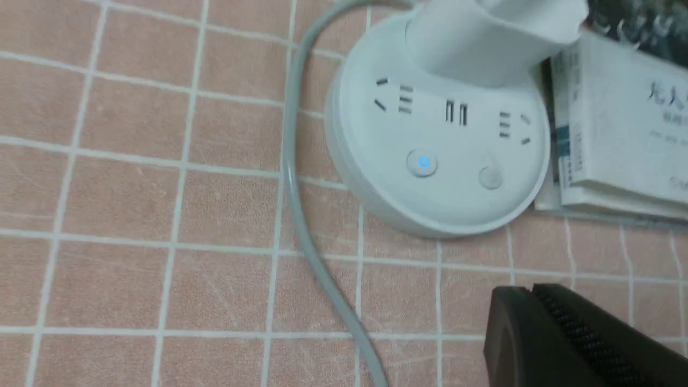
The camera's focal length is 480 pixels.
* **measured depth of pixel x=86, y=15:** 9.4 inches
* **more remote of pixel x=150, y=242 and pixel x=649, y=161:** pixel x=649, y=161
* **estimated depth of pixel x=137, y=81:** 9.5 inches
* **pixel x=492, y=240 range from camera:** 11.4 inches
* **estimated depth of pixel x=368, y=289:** 10.2 inches
